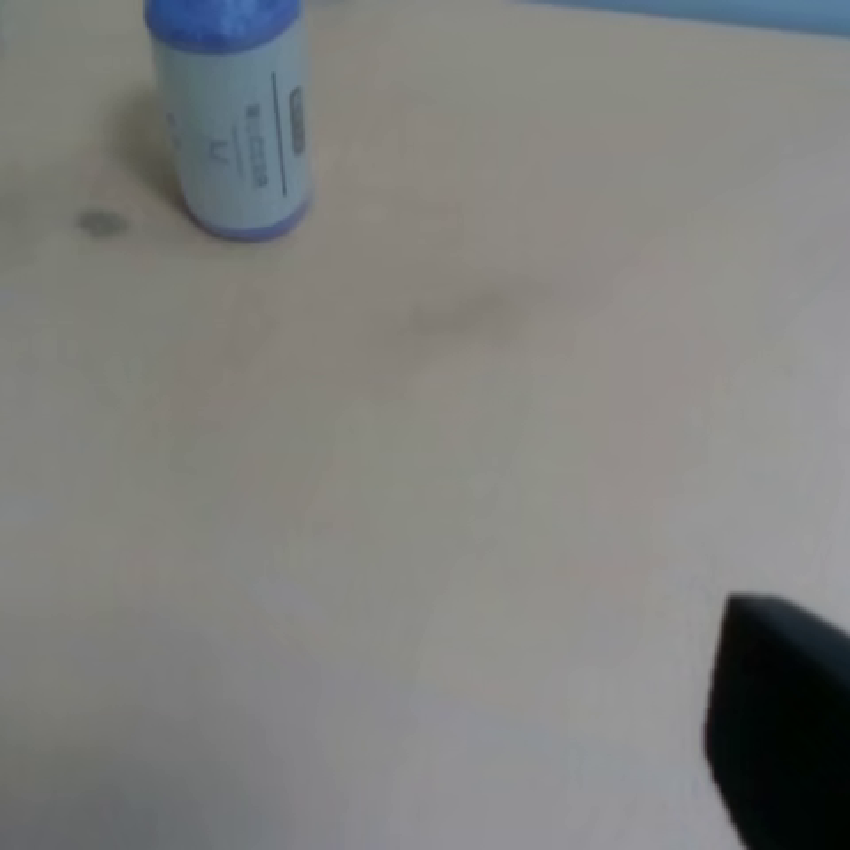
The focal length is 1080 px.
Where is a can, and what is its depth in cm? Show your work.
Pixel: (229, 142)
Endpoints: (164, 122), (306, 114)
Span in pixels = sqrt((306 - 164)^2 + (122 - 114)^2) = 142 px
Physical span: about 6.0 cm
Distance from the camera = focal length * physical span / span in pixels = 1080 * 6.0 / 142 = 45.6 cm
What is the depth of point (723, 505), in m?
0.424
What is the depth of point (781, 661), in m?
0.106
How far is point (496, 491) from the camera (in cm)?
42.8
